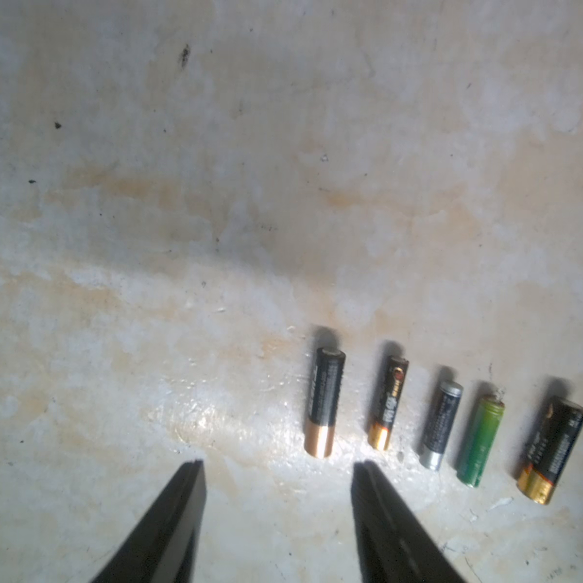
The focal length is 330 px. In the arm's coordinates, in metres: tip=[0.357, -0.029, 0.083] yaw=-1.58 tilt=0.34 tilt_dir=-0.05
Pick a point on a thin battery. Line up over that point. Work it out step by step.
Thin battery: pixel (438, 426)
Spot straight below the gripper: (285, 381)
Offset right in the picture ≈ 0.075 m
Offset up in the picture ≈ -0.018 m
Picture right, in the arm's axes = (cos(yaw), sin(yaw)) = (cos(-1.58), sin(-1.58)) = (-0.009, -1.000)
Picture up, in the arm's axes = (-sin(yaw), cos(yaw)) = (1.000, -0.009)
Move = offset right * picture right + offset up * picture up = 0.075 * (-0.009, -1.000) + (-0.018) * (1.000, -0.009) = (-0.019, -0.075) m
Target = tip + move = (0.357, -0.029) + (-0.019, -0.075) = (0.338, -0.104) m
Length of the move = sqrt((-0.019)^2 + (-0.075)^2) = 0.077 m
Lined up before moving (within 0.02 m)? 0.077 >= 0.02, so no
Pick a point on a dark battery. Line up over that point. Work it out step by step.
Dark battery: pixel (565, 418)
Spot straight below the gripper: (285, 381)
Offset right in the picture ≈ 0.132 m
Offset up in the picture ≈ -0.013 m
Picture right, in the arm's axes = (cos(yaw), sin(yaw)) = (cos(-1.58), sin(-1.58)) = (-0.009, -1.000)
Picture up, in the arm's axes = (-sin(yaw), cos(yaw)) = (1.000, -0.009)
Move = offset right * picture right + offset up * picture up = 0.132 * (-0.009, -1.000) + (-0.013) * (1.000, -0.009) = (-0.014, -0.132) m
Target = tip + move = (0.357, -0.029) + (-0.014, -0.132) = (0.343, -0.161) m
Length of the move = sqrt((-0.014)^2 + (-0.132)^2) = 0.133 m
Lined up before moving (within 0.02 m)? 0.133 >= 0.02, so no
